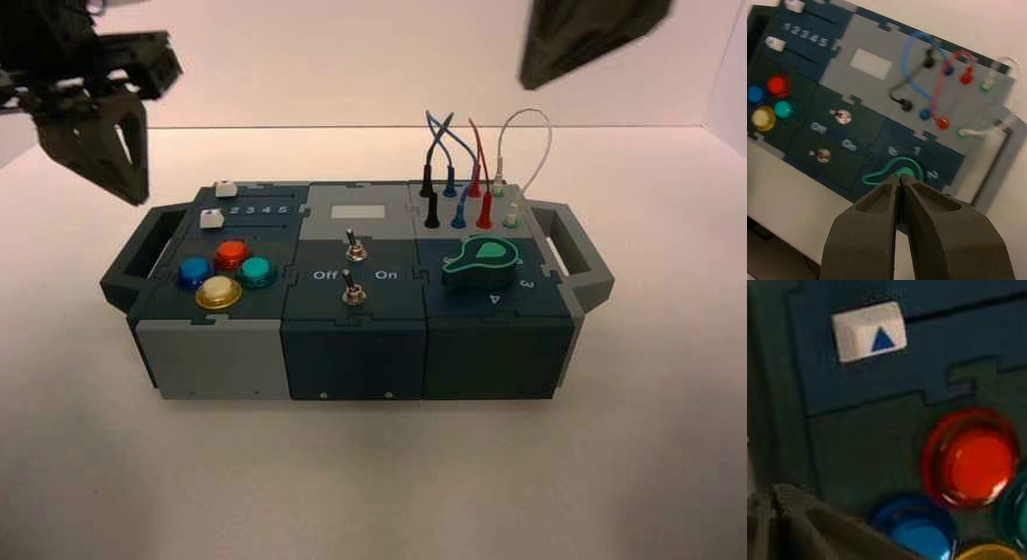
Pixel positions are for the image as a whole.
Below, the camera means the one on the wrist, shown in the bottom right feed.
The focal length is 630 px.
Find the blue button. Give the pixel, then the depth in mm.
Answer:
(912, 528), 204 mm

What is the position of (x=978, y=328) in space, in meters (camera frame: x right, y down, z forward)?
(0.027, -0.029, 0.207)

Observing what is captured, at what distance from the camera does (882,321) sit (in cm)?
17.9

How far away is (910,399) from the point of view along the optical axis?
0.206 m

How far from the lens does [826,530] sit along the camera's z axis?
11.3 cm

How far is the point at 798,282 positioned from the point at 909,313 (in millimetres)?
36

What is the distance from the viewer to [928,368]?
20.5 centimetres

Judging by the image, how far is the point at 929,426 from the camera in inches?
8.25

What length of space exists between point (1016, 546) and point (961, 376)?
6.2cm

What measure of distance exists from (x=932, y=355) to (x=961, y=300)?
0.062 ft

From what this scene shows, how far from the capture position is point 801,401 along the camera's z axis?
195mm

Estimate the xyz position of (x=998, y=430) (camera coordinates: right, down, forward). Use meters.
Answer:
(0.033, 0.003, 0.209)

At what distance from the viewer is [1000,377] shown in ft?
0.703

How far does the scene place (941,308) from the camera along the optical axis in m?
0.201
